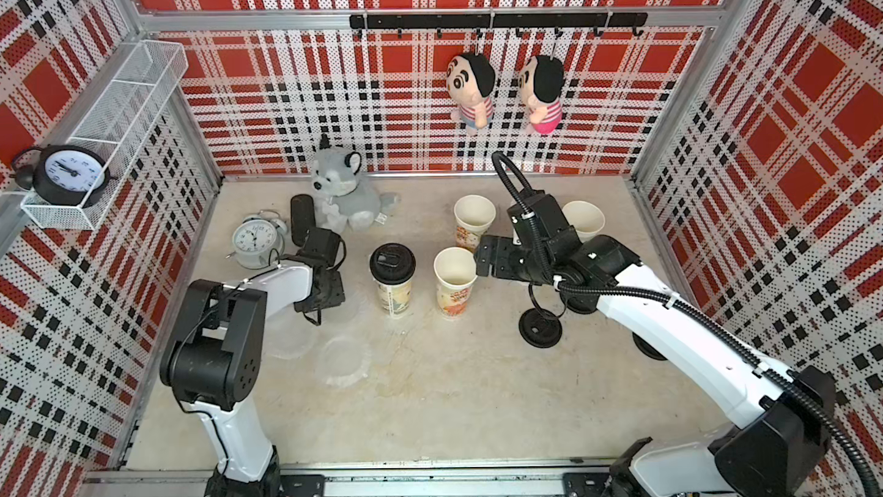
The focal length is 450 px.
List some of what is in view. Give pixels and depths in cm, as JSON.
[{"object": "black glasses case", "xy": [301, 205], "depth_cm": 115.0}, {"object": "black hook rail", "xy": [597, 21], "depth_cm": 90.4}]
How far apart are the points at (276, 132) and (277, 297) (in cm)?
67.8
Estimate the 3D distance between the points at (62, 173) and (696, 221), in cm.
124.0
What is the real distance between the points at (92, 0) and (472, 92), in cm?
72.6
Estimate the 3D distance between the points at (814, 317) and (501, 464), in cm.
58.1
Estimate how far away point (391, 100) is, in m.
1.112
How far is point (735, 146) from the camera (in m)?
0.923
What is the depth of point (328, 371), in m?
0.897
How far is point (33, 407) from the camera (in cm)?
67.3
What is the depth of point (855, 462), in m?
0.370
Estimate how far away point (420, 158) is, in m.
1.274
